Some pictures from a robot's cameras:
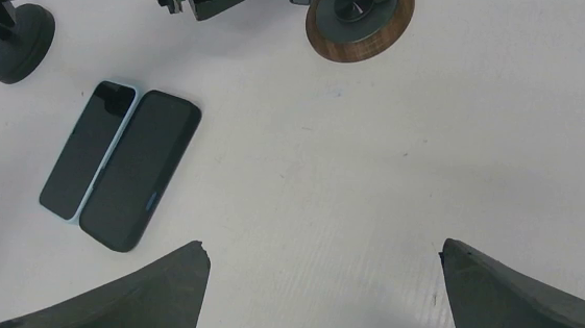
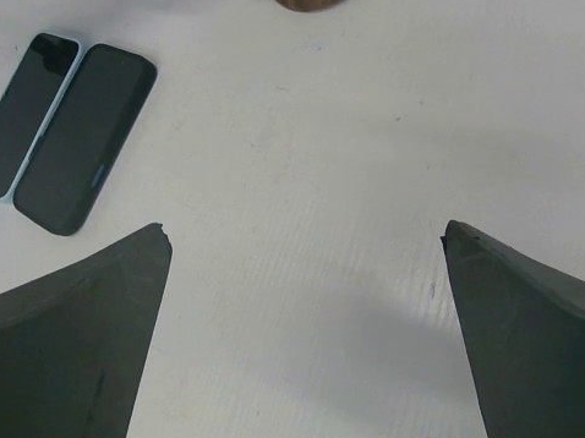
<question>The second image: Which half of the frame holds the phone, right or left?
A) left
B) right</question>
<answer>A)</answer>
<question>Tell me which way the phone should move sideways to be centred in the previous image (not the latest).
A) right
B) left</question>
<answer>A)</answer>
